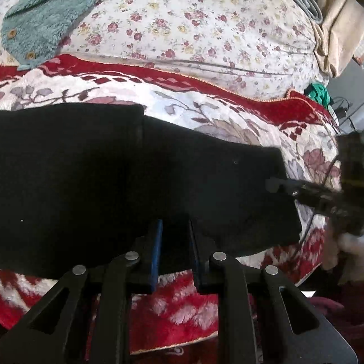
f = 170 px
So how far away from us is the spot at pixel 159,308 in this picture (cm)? 11.8 centimeters
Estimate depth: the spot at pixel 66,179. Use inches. 4.3 inches
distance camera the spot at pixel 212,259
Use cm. 7.5 centimeters
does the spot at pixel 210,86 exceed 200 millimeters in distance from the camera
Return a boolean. true
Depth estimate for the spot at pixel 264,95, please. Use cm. 49.5 centimeters
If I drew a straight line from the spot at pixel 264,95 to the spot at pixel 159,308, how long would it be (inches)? 24.9 inches
